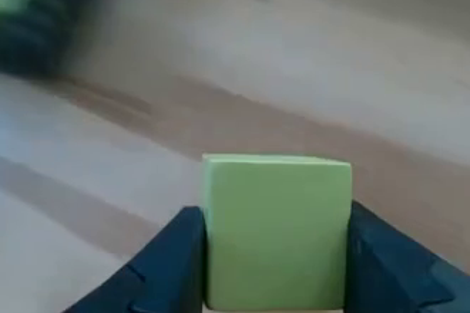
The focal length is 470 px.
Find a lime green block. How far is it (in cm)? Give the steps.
Position in the image: (278, 197)
Edge pixels: (277, 155), (277, 309)
Size in the image = 309 - 155 = 154 px
True size ≈ 3.1 cm
Depth = focal length · true size / size in the image = 470 · 3.1 / 154 = 9.5 cm
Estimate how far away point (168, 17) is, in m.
0.182
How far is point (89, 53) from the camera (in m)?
0.188
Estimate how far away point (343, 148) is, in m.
0.155
